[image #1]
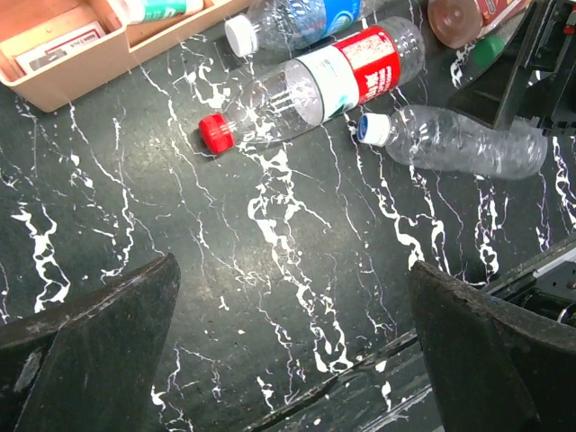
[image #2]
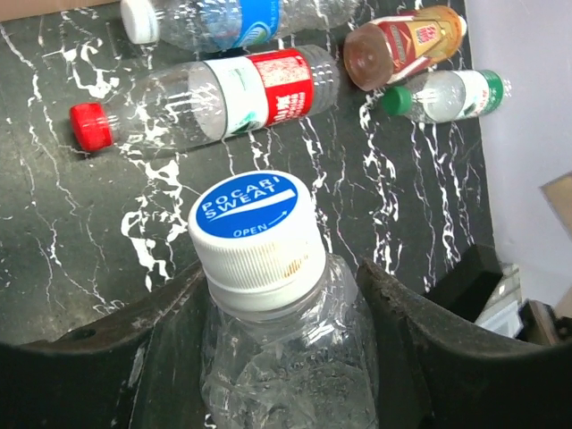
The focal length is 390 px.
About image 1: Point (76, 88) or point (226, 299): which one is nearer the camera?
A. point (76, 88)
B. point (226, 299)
A. point (76, 88)
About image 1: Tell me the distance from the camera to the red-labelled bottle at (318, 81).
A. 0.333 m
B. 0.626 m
A. 0.333 m
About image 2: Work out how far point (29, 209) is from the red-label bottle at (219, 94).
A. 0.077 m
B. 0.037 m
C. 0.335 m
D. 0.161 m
D. 0.161 m
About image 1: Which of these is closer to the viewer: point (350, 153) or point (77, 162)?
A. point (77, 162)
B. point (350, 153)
A. point (77, 162)
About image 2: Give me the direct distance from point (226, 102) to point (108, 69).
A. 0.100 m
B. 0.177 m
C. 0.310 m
A. 0.100 m
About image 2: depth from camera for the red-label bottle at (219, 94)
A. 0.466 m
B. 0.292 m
B. 0.292 m
